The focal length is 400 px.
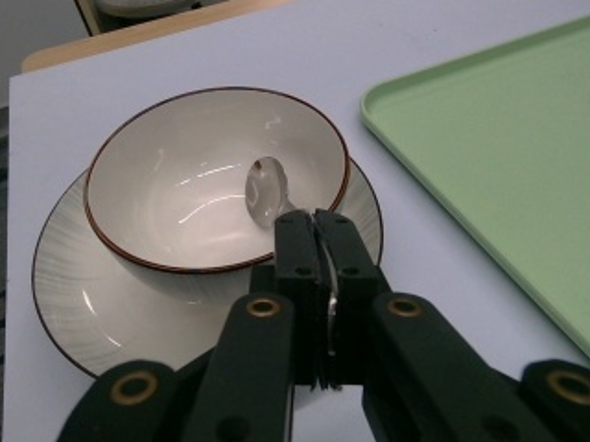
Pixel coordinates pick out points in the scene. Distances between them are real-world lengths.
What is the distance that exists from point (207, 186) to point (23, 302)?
0.401 feet

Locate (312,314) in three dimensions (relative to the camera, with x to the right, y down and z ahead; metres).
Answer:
(0.003, 0.019, 0.082)

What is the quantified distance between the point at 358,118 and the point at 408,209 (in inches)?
3.64

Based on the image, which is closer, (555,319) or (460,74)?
(555,319)

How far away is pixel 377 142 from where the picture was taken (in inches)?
11.29

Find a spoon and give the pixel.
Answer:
(264, 188)

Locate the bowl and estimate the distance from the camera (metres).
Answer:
(183, 188), 0.218 metres

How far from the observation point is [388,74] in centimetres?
34.1

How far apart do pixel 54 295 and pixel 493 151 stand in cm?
27.5

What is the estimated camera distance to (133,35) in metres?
0.448

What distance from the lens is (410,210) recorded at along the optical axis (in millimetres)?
247

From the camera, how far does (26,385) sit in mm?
186

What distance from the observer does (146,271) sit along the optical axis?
145 millimetres

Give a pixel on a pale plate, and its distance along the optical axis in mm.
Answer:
(76, 293), 192 mm

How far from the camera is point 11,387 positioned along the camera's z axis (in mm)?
186

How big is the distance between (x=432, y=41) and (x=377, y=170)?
0.180 meters

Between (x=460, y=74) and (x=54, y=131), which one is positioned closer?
(x=54, y=131)

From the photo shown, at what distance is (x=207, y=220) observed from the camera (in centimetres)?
22.4

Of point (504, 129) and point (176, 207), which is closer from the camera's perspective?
point (176, 207)

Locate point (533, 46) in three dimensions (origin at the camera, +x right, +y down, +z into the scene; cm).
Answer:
(20.3, -14.9, 35.3)
